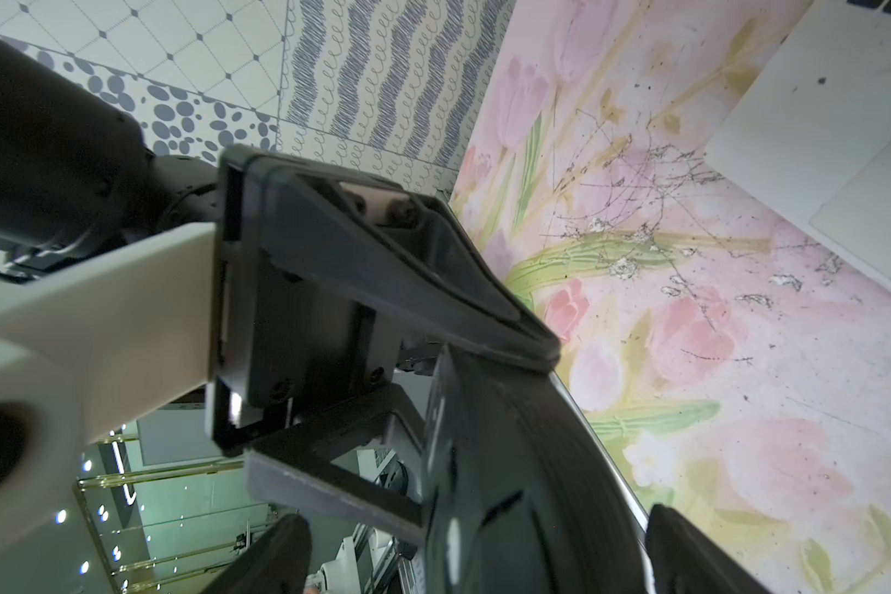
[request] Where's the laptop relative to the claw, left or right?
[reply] right
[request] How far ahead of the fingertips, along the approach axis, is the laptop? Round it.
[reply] 16 centimeters
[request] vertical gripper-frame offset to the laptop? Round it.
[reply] 8 centimeters up
